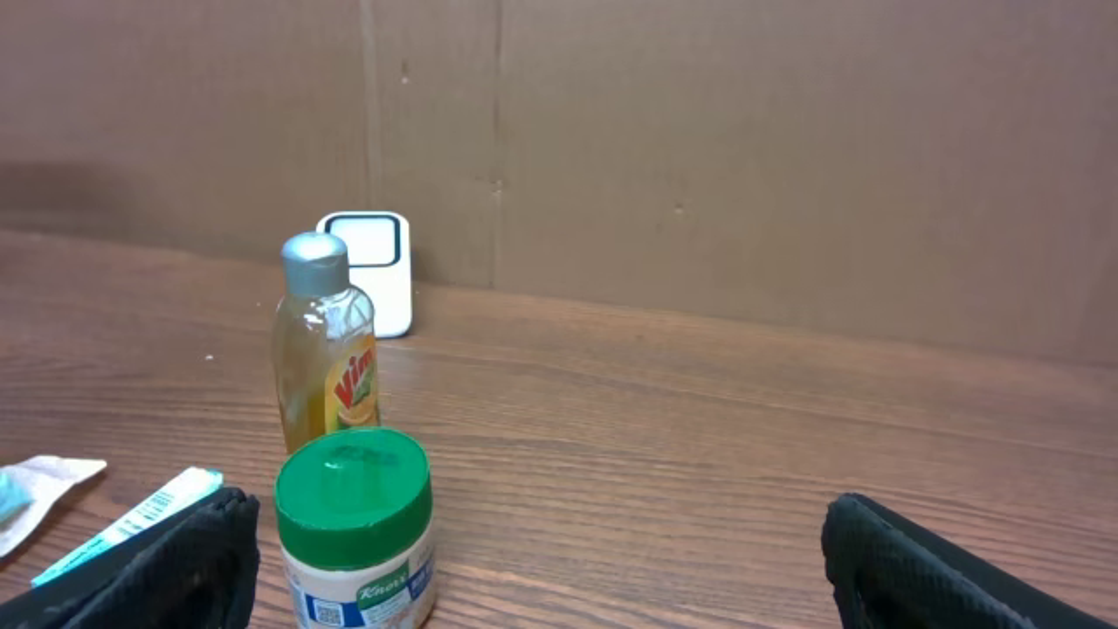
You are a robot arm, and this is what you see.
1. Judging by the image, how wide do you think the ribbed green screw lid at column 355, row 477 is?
Roughly 63 millimeters.
